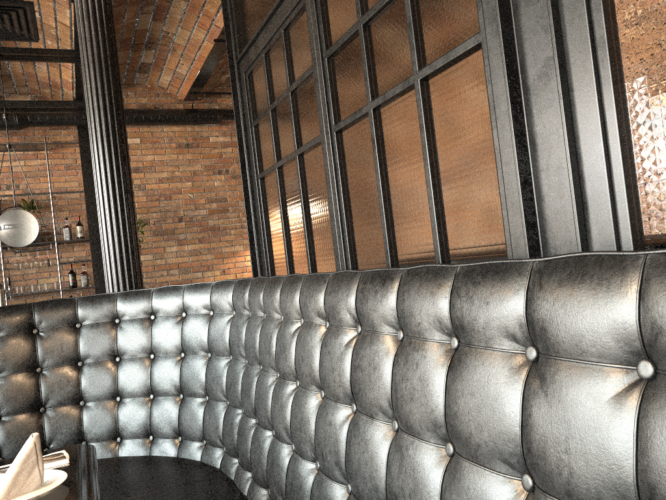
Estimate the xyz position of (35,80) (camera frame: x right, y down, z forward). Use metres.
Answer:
(-3.41, -1.94, 6.61)

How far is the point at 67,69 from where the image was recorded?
604 cm

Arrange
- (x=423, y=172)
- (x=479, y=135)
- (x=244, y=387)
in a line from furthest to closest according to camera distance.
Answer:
(x=244, y=387), (x=423, y=172), (x=479, y=135)

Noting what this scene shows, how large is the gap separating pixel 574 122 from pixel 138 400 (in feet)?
6.94

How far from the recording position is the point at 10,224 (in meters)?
4.96

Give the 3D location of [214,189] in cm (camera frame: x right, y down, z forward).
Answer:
(-154, -79, 747)

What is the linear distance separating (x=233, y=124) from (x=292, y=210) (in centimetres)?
505

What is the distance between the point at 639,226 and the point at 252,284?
1.33 m

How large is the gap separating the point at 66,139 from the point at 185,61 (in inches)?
79.9

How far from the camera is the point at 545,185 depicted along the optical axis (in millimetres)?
1347

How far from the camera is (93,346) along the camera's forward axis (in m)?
2.61

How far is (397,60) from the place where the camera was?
6.20 ft

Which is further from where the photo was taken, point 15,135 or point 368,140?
point 15,135

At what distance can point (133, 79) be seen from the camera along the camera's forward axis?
6.97 metres

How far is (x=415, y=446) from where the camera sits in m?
1.02

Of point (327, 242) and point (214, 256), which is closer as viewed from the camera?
point (327, 242)

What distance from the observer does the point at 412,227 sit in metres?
1.91

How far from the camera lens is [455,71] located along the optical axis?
1.62m

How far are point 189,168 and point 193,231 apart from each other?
31.8 inches

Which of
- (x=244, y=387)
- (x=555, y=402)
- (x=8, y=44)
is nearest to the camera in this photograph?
(x=555, y=402)

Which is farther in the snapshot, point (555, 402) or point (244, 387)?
point (244, 387)

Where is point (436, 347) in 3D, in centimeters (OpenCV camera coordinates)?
(18, 17, 100)

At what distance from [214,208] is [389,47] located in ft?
19.0
